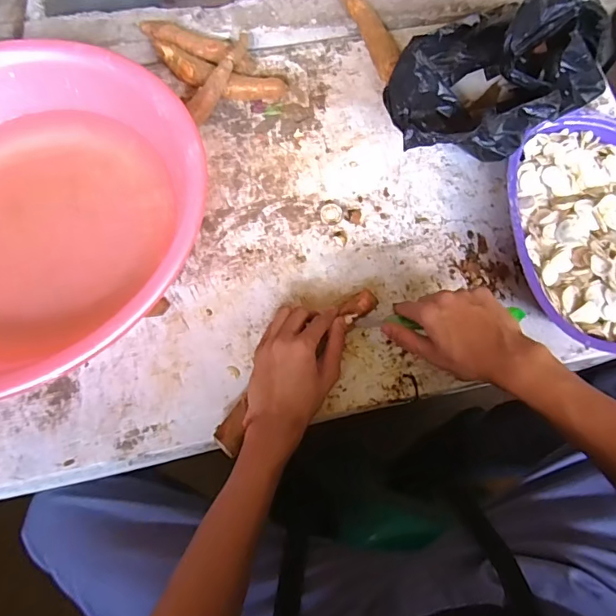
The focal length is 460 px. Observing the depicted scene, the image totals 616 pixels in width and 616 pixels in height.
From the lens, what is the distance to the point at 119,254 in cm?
58.9

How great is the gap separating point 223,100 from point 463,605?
660 mm

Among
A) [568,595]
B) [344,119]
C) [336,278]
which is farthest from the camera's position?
[344,119]

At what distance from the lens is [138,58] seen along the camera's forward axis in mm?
689

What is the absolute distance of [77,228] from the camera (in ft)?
1.96

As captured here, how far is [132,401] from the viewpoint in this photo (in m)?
0.55

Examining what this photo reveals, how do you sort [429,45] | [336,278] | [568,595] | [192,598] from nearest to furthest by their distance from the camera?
[192,598]
[568,595]
[429,45]
[336,278]

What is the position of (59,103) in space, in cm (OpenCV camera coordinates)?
(-31.9, -26.8, 59.2)

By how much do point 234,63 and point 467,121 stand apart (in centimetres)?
34.0

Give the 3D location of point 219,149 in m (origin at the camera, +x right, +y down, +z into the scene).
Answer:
(-0.124, -0.225, 0.633)

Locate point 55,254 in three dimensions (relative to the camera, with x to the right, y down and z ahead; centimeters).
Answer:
(-31.2, -7.1, 59.2)

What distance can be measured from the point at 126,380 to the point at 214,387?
0.10 meters

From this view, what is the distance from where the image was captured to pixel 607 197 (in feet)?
1.65

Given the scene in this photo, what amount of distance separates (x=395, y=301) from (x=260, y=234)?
19.4 cm

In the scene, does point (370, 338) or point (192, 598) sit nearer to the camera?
point (192, 598)

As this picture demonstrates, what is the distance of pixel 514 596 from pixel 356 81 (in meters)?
0.65

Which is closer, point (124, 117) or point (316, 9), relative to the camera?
point (124, 117)

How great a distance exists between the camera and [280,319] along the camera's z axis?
0.50 meters

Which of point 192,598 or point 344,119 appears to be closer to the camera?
point 192,598

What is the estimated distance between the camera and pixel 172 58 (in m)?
0.64

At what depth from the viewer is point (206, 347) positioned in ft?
1.83

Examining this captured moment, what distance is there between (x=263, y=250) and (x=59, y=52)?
341mm

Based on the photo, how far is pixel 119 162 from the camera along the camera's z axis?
0.59 m
